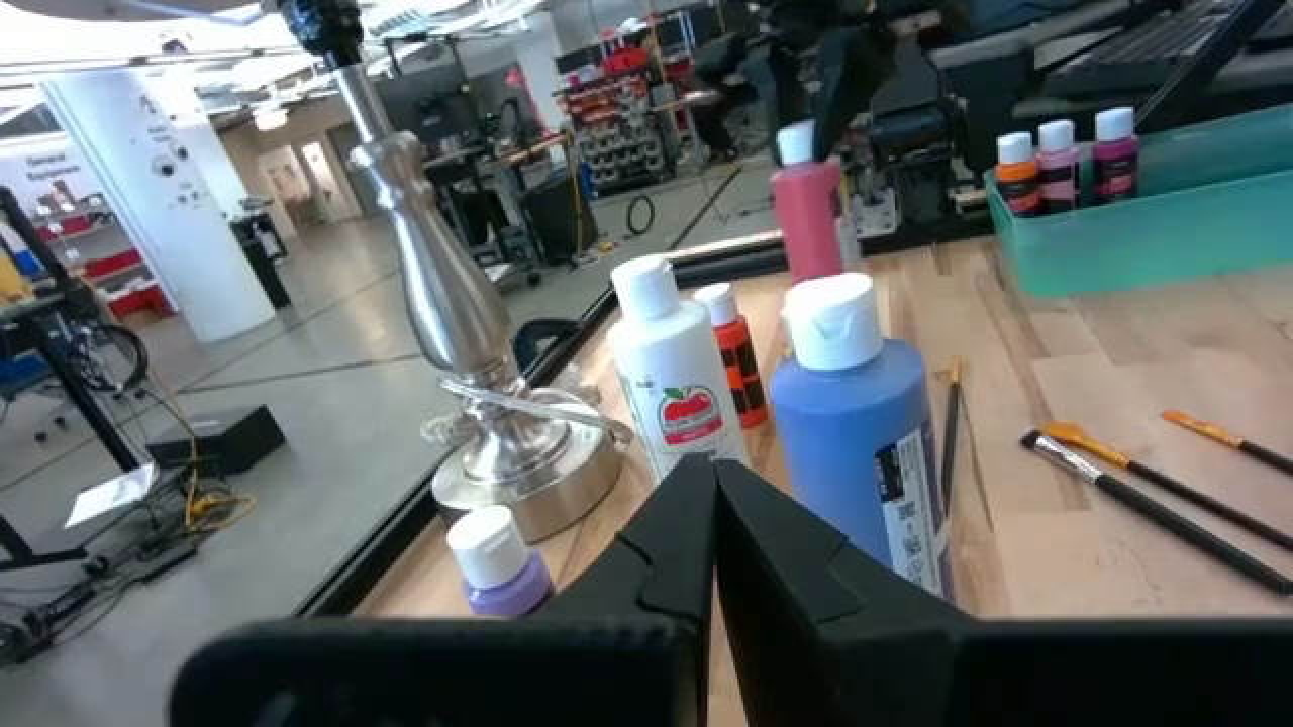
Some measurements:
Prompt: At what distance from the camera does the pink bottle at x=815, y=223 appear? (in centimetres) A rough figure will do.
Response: Depth: 45 centimetres.

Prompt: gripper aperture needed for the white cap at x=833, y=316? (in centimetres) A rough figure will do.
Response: That'd be about 3 centimetres.

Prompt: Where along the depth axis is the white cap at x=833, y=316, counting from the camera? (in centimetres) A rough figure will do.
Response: I'd estimate 21 centimetres.

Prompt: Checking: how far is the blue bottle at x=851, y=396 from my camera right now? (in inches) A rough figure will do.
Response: It's about 8 inches away.

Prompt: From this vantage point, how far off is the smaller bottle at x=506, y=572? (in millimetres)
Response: The smaller bottle at x=506, y=572 sits about 307 millimetres away.

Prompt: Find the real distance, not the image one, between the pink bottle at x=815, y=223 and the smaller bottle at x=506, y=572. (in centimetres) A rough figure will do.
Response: Somewhere around 31 centimetres.

